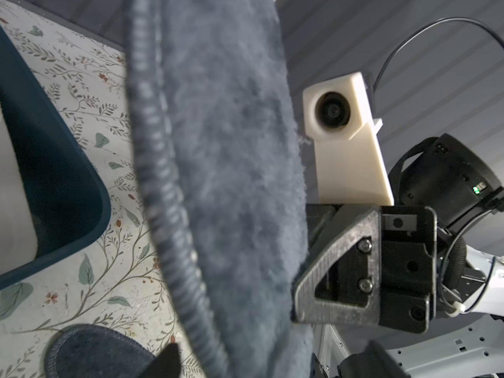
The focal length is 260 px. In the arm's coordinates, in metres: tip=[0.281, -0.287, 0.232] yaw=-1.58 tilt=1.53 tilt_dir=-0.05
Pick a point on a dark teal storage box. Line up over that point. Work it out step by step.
Dark teal storage box: at (64, 188)
Spot straight below the gripper: below the picture
Offset right in the picture: about -0.108 m
Offset up in the picture: about 0.159 m
Picture right, in the arm's axes = (cos(yaw), sin(yaw)) = (cos(-1.58), sin(-1.58)) = (-0.009, -1.000)
Picture up, in the arm's axes = (-sin(yaw), cos(yaw)) = (1.000, -0.009)
Move = offset right * picture right + offset up * picture up = -0.108 * (-0.009, -1.000) + 0.159 * (1.000, -0.009) = (0.160, 0.107) m
New position = tip + move = (0.281, -0.287) + (0.160, 0.107) = (0.441, -0.180) m
Distance to move = sqrt(0.160^2 + 0.107^2) = 0.192 m
Lined up to begin with (within 0.02 m)? 0.192 >= 0.02, so no
